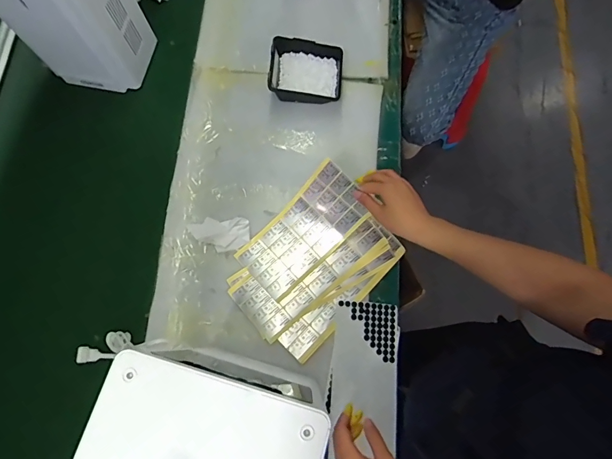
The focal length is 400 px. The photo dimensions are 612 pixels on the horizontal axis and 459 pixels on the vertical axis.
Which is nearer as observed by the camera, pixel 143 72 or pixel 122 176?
pixel 143 72

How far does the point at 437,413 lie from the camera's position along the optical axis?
479mm

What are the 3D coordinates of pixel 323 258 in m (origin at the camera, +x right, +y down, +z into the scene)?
(0.031, 0.052, 0.720)

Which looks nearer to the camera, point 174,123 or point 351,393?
point 351,393

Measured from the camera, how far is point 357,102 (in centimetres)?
81.1

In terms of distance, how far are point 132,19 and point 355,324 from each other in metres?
0.710

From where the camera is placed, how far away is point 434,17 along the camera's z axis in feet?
3.377

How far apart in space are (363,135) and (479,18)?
18.37 inches

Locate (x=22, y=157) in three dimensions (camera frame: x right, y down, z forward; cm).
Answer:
(-57.4, -14.6, 81.2)

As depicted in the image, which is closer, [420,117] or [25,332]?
[25,332]

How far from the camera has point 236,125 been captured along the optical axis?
79.7 cm

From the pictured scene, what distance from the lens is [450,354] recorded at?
0.542 meters

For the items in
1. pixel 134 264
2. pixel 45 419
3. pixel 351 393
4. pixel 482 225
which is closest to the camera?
pixel 351 393

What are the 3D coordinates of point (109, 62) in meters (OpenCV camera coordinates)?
(-0.366, -0.312, 0.749)

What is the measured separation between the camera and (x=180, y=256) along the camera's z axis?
0.716 m

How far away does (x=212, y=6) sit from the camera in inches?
33.71

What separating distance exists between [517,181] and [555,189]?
0.476 feet

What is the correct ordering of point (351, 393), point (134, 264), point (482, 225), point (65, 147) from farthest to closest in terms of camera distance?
point (482, 225)
point (134, 264)
point (65, 147)
point (351, 393)

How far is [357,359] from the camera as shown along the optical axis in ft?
2.222

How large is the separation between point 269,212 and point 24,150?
52.3cm

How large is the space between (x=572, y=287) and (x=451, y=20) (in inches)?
31.65

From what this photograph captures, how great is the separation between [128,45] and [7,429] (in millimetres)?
733

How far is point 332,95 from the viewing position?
0.766 meters
